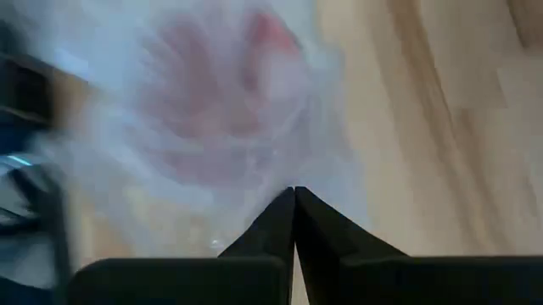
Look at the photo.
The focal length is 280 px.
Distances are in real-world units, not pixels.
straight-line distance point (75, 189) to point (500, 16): 15.8 in
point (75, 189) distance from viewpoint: 9.7 in
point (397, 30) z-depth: 9.5 in
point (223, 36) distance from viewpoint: 10.0 in
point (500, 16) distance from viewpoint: 9.2 in
